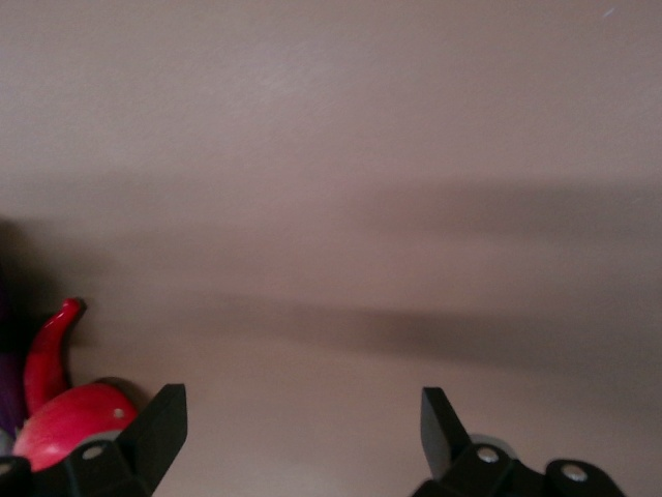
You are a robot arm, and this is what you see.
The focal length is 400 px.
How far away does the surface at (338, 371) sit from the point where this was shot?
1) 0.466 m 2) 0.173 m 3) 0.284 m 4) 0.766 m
3
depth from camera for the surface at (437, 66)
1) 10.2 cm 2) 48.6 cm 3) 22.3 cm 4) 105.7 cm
3
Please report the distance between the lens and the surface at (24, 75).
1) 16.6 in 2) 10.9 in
2
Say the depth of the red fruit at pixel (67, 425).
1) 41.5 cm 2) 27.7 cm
2
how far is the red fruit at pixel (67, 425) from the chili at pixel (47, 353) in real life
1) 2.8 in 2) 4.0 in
1
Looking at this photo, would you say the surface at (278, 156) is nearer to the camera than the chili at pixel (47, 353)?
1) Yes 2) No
1
